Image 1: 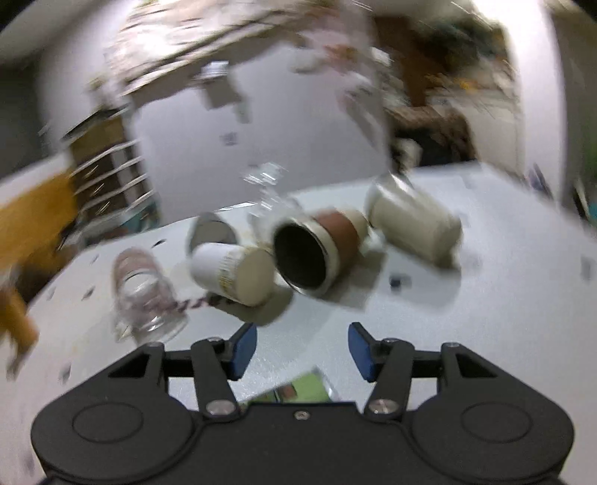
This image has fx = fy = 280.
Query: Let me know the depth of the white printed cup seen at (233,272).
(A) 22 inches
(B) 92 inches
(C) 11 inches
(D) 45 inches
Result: C
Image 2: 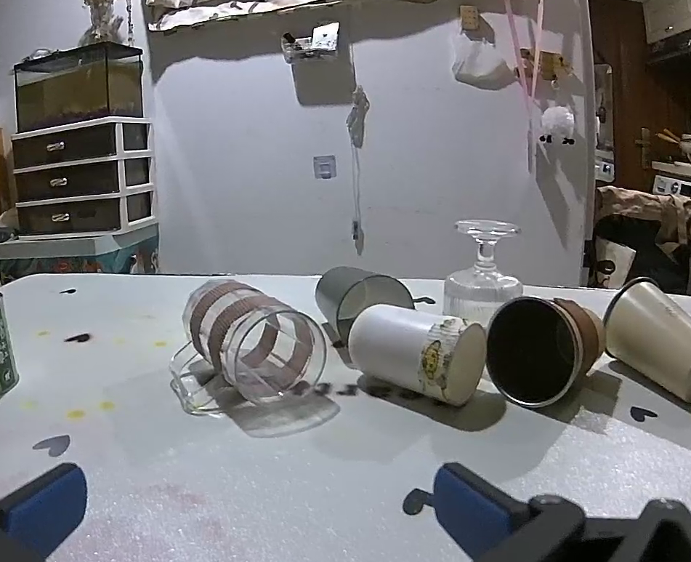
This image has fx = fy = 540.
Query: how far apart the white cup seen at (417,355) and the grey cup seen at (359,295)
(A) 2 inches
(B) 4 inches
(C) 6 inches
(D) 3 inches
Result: B
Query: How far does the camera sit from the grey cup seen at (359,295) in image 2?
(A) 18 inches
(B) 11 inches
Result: A
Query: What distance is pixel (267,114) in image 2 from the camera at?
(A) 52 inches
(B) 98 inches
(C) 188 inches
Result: A
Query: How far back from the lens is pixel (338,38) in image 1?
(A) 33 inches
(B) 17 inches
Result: A
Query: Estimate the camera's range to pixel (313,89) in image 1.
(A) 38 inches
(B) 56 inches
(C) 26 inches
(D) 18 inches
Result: A
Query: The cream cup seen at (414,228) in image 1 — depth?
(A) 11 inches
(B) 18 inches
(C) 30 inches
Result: A
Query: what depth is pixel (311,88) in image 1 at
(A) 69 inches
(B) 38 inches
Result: B
